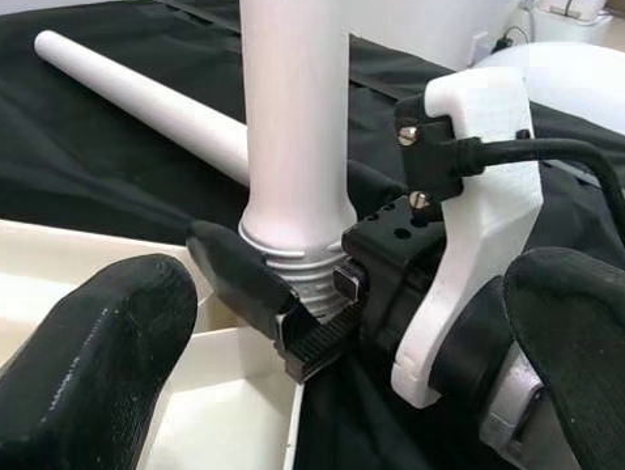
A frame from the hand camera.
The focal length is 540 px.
What is the distance between the surface at 370,81 and the surface at 443,262, measured point to point?
a: 17 cm b: 32 cm
b

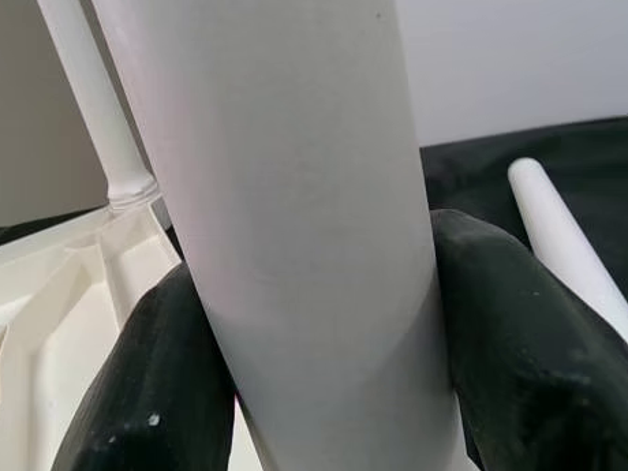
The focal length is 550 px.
What is the distance between the surface at 344,6 and the surface at 482,250, measured point to point?
a: 2 cm b: 9 cm c: 4 cm d: 6 cm
c

